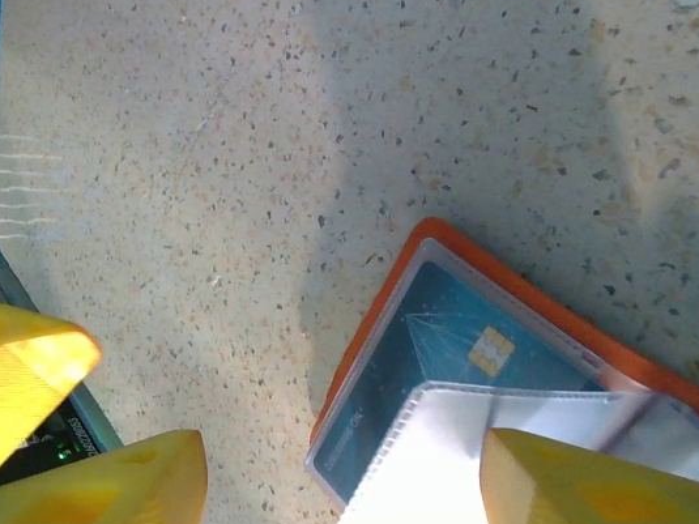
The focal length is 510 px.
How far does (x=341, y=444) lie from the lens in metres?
0.16

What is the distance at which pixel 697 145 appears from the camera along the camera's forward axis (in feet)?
0.35

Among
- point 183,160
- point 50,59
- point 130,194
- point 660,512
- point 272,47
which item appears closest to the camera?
point 660,512

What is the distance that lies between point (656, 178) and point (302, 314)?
0.12 meters

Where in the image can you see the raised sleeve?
(477, 471)

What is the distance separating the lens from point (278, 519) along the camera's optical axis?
0.21m

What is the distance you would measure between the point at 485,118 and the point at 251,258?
0.359 feet

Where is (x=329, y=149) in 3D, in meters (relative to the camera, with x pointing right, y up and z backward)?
(-0.007, 0.038, -0.175)

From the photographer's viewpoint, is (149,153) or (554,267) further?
(149,153)

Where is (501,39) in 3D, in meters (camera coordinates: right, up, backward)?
(0.039, 0.057, -0.133)

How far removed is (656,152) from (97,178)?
28.4 centimetres

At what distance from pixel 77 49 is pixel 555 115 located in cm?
29.2

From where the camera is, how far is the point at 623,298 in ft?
0.39

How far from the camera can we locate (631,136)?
115 millimetres

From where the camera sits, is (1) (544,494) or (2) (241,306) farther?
(2) (241,306)

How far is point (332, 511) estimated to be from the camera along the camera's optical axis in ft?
0.61

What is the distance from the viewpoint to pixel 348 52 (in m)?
0.17

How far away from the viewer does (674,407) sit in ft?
0.35
